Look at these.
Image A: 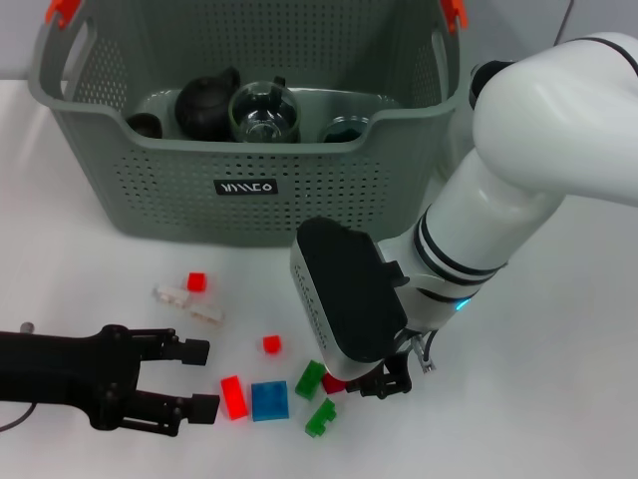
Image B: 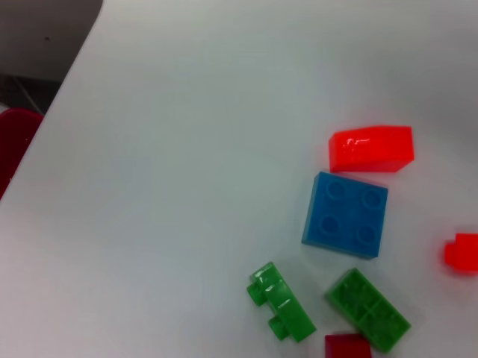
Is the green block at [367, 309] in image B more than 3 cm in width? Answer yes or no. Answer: no
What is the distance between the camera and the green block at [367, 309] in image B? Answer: 18.2 cm
